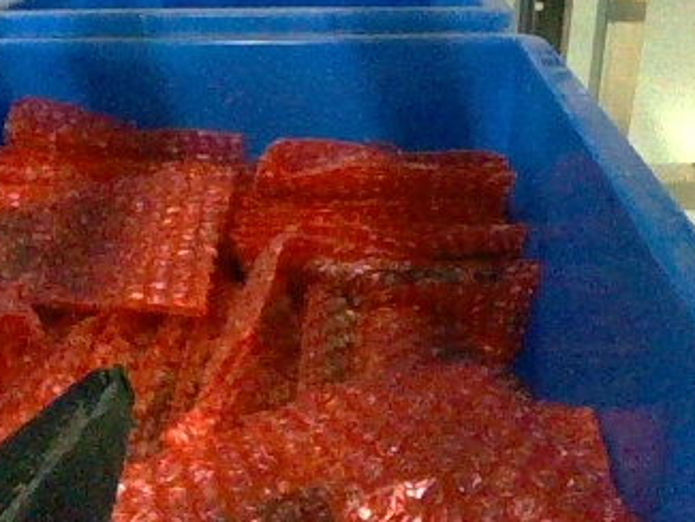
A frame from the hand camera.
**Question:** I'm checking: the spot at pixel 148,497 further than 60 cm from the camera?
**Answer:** no

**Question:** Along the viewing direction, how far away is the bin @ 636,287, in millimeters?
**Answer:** 263 mm

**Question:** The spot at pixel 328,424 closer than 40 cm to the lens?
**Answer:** yes

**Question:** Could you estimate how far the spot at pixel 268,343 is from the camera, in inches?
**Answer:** 13.9 in

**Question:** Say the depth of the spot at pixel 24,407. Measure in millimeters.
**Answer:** 314 mm

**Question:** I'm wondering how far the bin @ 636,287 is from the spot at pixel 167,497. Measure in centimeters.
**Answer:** 15.9 cm

